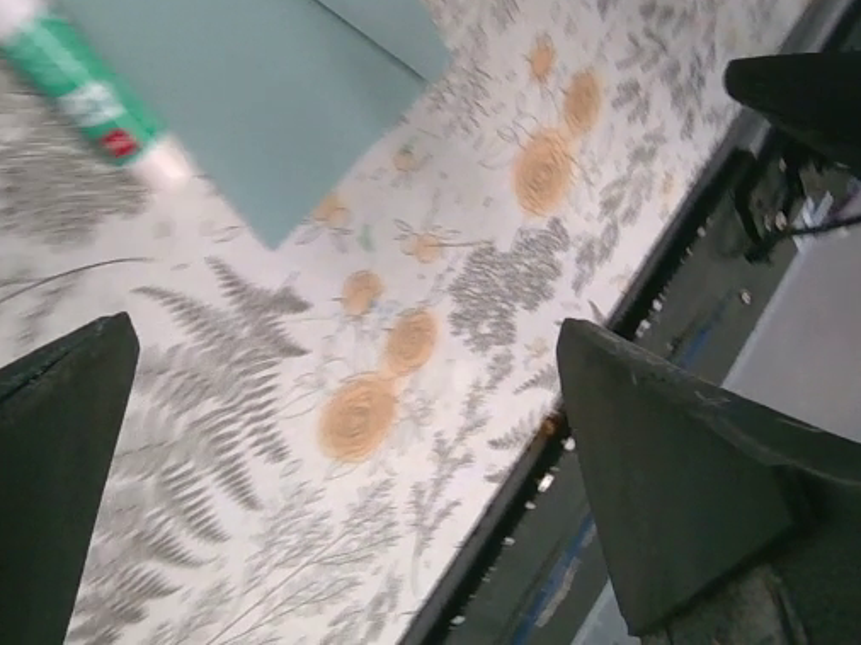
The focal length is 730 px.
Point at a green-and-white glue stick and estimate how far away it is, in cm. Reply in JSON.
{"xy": [9, 14], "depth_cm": 19.7}
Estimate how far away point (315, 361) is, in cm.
29.8
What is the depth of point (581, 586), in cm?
45.0
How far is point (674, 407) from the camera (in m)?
0.097
